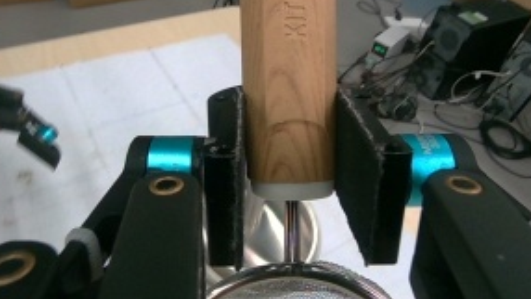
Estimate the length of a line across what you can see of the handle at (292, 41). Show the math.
Real span ~ 2.2 cm
Edges: (242, 41), (335, 41)
Apparent span = 335 - 242 = 93 px
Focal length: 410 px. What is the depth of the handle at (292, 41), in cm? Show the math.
Depth = focal length * real span / apparent span = 410 * 2.2 / 93 = 9.7 cm
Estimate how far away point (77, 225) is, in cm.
39.1
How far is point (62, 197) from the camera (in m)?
0.413
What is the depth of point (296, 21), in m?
0.092
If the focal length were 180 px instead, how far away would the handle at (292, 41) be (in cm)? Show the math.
Depth = focal length * real span / apparent span = 180 * 2.2 / 93 = 4.3 cm
